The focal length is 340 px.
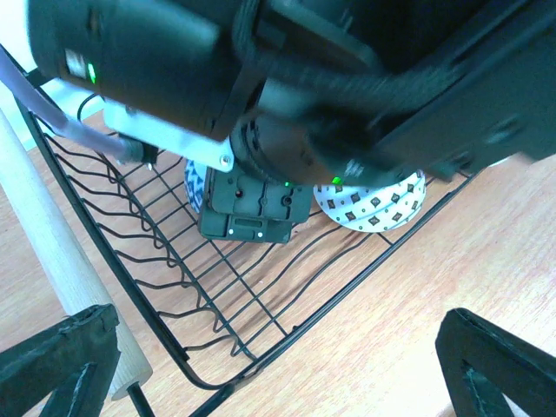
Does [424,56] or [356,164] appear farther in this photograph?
[356,164]

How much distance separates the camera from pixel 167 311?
342 mm

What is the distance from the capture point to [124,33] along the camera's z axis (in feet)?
0.279

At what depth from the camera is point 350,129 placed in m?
0.105

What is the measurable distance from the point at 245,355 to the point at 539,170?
15.06 inches

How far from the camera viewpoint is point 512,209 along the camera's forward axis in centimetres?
36.7

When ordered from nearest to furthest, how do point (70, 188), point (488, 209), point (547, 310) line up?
point (70, 188)
point (547, 310)
point (488, 209)

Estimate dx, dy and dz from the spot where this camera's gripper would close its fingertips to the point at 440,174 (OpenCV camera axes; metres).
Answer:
(0.049, -0.043, 0.006)

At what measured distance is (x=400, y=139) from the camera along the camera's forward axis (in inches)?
3.37

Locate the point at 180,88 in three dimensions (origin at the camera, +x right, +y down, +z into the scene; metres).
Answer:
(-0.027, -0.033, 0.096)

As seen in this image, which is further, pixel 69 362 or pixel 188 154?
pixel 188 154

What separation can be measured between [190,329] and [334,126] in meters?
0.290

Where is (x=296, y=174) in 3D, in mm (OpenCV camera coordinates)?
(9, -13, 139)

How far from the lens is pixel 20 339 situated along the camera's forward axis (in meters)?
0.340

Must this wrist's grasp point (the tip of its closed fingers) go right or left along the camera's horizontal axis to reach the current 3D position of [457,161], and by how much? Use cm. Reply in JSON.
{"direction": "right", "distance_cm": 4.9}

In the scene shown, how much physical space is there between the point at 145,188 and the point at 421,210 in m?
0.319

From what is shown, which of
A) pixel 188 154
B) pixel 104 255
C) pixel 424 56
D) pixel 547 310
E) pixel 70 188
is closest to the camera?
pixel 424 56

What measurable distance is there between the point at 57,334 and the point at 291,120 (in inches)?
3.11

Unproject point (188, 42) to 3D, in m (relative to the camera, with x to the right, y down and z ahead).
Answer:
(-0.023, -0.042, 0.088)

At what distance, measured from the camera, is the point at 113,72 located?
3.63 inches

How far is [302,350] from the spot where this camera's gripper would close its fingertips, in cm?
24.6

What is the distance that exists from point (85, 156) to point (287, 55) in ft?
1.406

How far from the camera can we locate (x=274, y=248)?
14.36 inches

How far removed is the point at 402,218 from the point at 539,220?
0.536ft

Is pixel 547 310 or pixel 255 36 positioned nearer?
pixel 255 36

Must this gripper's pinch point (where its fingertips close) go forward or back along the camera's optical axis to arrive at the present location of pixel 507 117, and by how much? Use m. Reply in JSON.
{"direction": "back", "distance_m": 0.027}

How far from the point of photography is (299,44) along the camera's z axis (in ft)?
0.266
